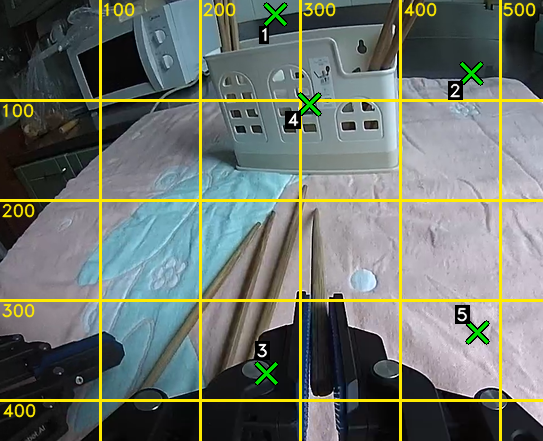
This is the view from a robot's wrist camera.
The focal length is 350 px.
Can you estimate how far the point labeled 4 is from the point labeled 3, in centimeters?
28.9 cm
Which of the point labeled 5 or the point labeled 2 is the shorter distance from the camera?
the point labeled 5
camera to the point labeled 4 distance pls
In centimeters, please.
32.2 cm
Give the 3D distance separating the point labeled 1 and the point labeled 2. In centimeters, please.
71.6 cm
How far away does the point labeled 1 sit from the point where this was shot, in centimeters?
102.5 cm
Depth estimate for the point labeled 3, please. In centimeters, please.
7.8 cm
